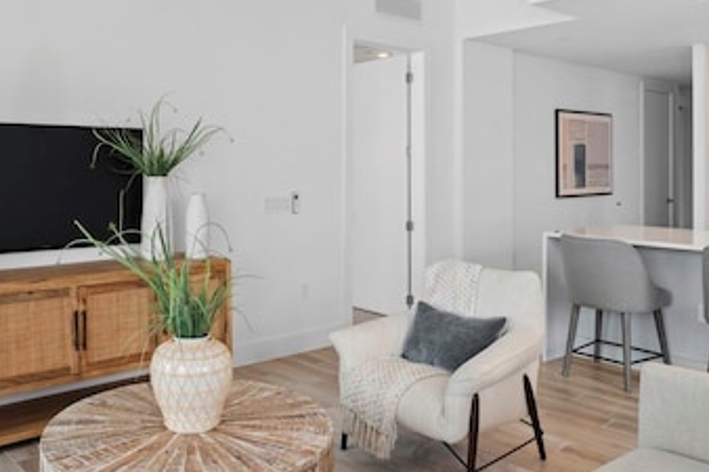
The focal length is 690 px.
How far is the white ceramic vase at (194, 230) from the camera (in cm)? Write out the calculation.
Opposite edges: (196, 193), (196, 259)
Real size ≈ 36.5 cm
Apparent size = 259 − 193 = 66 px
Distance = focal length × real size ÷ apparent size = 690 × 36.5 ÷ 66 = 381.6 cm
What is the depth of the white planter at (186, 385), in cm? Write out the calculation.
Opposite edges: (190, 338), (190, 435)
Real size ≈ 29.2 cm
Apparent size = 435 − 338 = 97 px
Distance = focal length × real size ÷ apparent size = 690 × 29.2 ÷ 97 = 207.7 cm
